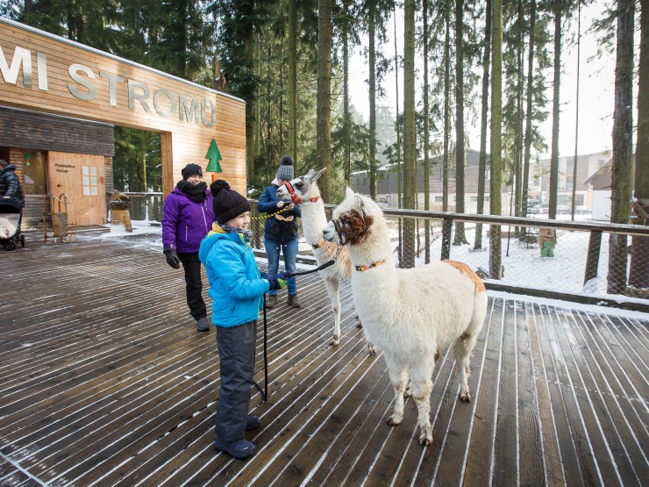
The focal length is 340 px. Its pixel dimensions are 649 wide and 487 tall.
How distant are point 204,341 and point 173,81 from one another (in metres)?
7.03

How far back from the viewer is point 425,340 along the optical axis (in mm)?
2177

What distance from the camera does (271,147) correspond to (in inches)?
642

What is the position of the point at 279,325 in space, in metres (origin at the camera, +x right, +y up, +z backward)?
(-0.55, -1.01, -4.18)

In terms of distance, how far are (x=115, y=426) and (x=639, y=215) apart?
851 centimetres

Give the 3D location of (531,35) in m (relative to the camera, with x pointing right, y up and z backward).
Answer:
(8.64, 8.66, -14.30)

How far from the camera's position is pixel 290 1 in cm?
1065

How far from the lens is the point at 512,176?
65.7 ft

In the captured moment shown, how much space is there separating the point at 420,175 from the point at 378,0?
21024mm

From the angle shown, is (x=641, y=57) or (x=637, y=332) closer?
(x=637, y=332)

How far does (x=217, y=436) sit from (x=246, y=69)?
1423 cm

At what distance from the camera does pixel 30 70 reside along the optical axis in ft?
18.6

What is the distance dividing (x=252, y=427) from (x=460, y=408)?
4.99 feet

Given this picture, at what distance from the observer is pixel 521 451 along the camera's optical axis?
212 cm

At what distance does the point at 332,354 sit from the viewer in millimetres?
3428

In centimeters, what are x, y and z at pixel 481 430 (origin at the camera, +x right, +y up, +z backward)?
(106, -126, -231)

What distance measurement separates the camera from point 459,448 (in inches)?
84.0

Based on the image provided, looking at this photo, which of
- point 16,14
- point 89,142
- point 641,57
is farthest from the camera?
point 16,14

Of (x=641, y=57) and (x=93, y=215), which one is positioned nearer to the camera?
(x=641, y=57)

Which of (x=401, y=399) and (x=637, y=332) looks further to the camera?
(x=637, y=332)

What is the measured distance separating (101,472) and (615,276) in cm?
789

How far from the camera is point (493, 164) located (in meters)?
9.06

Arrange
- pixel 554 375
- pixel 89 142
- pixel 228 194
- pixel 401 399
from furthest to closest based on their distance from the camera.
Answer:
pixel 89 142
pixel 554 375
pixel 401 399
pixel 228 194
